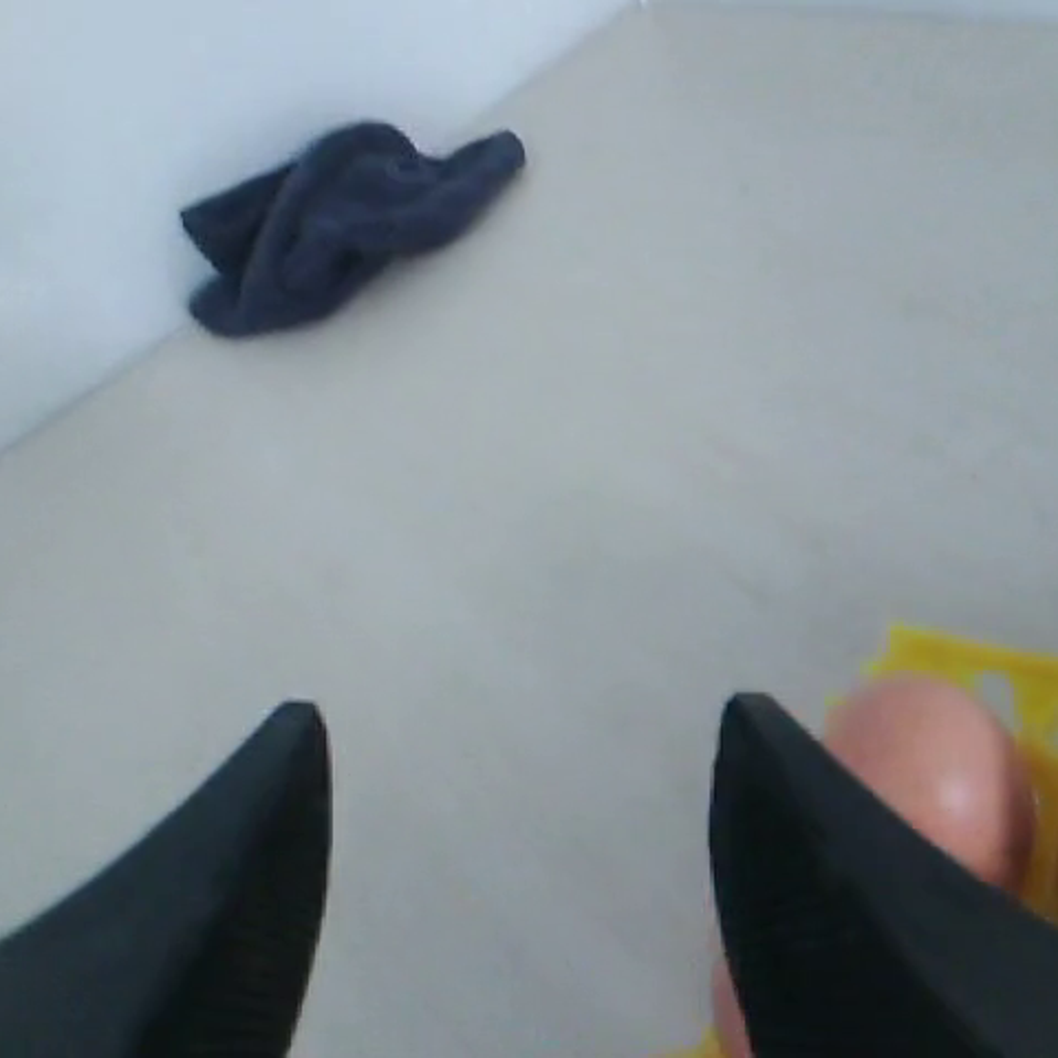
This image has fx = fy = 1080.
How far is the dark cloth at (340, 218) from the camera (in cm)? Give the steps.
Real size ≈ 20.7 cm
Edge pixels: (197, 294), (505, 132)
Size in pixels = √((505 - 197)² + (294 - 132)²) = 348 px
Distance = focal length × real size / size in pixels = 1080 × 20.7 / 348 = 64.2 cm
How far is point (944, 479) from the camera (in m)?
0.353
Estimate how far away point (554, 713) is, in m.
0.344
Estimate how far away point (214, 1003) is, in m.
0.084
